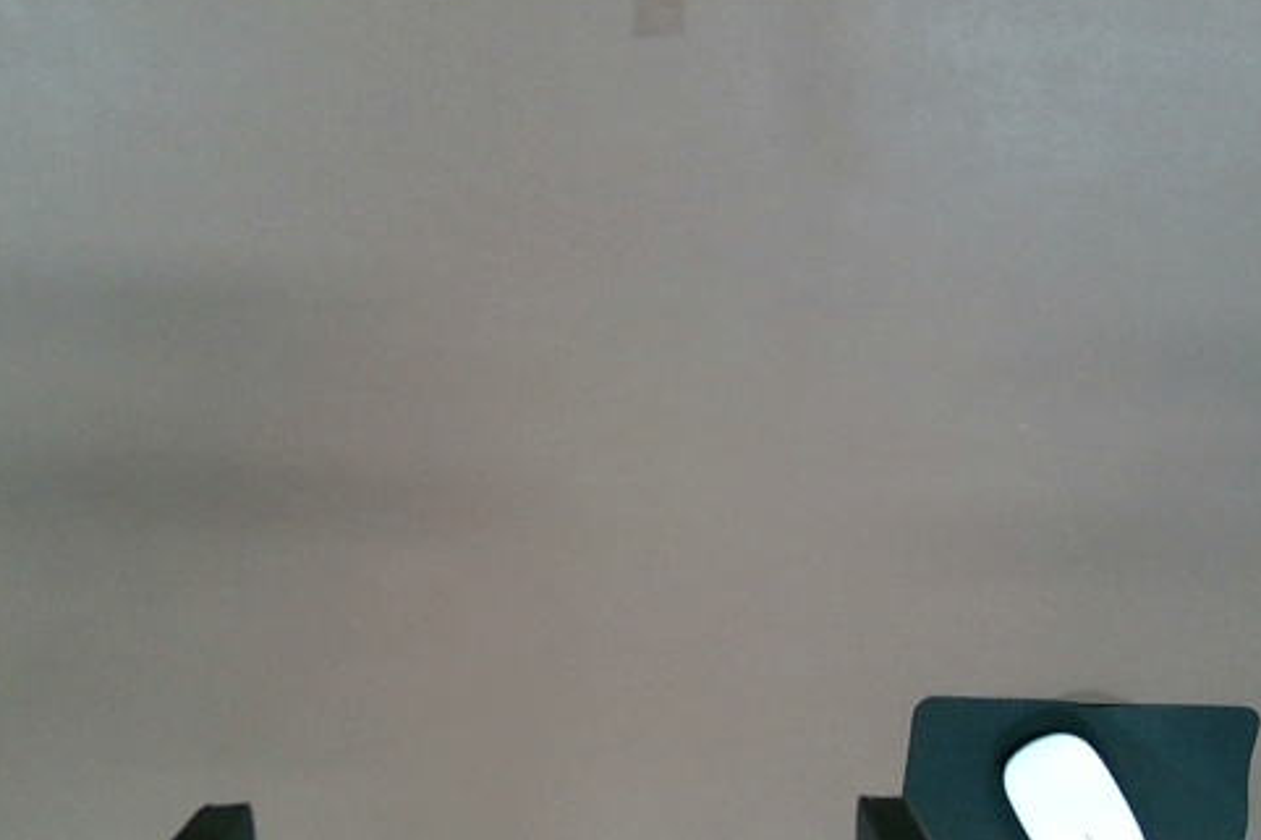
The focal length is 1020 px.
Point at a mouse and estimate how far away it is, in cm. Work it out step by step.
Location: (1076, 812)
Edge pixels: (1030, 836), (1119, 786)
Span in the image = sqrt((1119 - 1030)**2 + (836 - 786)**2) = 102 px
Physical span ~ 5.8 cm
Distance = focal length * physical span / span in the image = 1020 * 5.8 / 102 = 58.0 cm
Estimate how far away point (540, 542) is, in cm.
54.0
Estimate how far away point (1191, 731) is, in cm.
58.3
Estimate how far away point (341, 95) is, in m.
0.477
